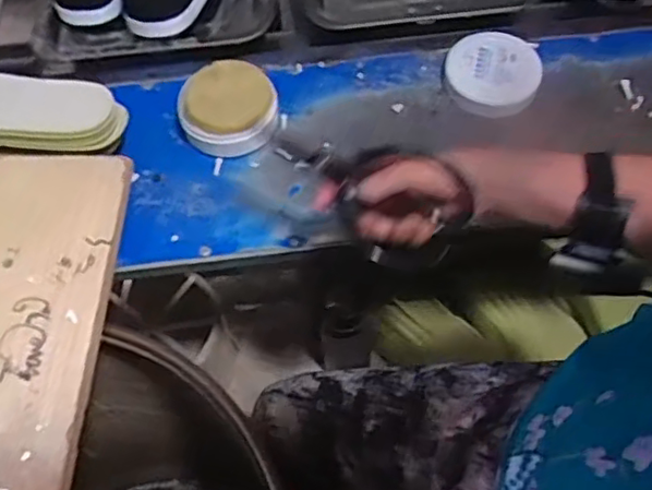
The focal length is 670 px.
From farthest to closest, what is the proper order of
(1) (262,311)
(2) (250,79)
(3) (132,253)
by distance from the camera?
(1) (262,311)
(2) (250,79)
(3) (132,253)

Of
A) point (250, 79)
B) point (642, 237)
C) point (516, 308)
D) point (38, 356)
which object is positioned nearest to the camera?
point (642, 237)

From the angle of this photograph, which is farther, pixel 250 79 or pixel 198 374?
pixel 250 79

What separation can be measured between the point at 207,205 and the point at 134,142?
0.388 feet

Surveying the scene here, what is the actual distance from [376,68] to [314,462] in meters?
0.434

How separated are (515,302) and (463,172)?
2.366 ft

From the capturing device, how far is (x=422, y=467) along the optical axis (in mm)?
571

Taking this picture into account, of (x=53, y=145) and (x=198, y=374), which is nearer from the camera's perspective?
(x=198, y=374)

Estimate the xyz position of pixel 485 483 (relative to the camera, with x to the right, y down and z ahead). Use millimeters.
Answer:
(129, 193, 544)

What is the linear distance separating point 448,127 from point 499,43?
0.113 metres

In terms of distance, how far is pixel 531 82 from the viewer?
0.723 metres

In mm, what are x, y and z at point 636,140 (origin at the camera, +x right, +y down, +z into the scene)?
(334, -113, 718)

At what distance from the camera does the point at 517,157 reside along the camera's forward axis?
510 millimetres

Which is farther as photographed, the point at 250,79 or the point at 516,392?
the point at 250,79

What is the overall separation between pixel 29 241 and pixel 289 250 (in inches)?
9.28

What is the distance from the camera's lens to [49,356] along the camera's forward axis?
555mm

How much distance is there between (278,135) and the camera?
72.1 centimetres

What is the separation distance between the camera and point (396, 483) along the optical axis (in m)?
0.586

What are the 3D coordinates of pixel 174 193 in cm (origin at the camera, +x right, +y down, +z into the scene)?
(-15.7, -5.3, 70.2)

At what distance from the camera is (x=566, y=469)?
332 millimetres

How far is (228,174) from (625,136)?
428mm

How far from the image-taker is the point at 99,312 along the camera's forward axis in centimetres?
57.5

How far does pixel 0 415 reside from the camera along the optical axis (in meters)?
0.531
